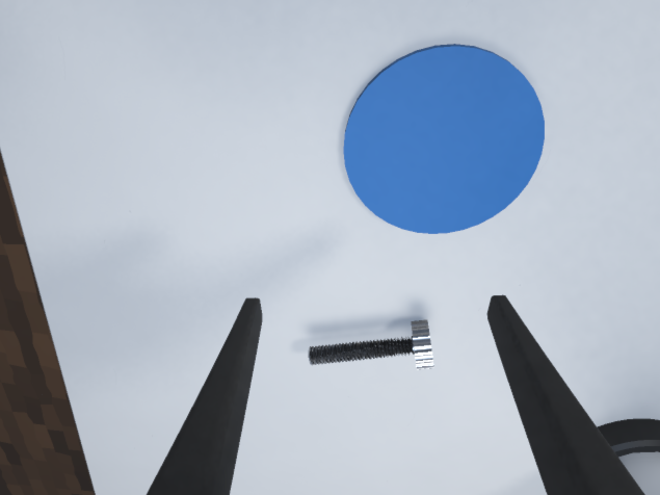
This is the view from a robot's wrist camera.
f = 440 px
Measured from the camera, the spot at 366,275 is 25.5 centimetres away.
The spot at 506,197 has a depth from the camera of 21.4 centimetres.
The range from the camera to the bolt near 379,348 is 26.5 centimetres.
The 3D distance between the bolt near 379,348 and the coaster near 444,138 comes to 13.1 centimetres.
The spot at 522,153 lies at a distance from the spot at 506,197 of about 2.3 centimetres.
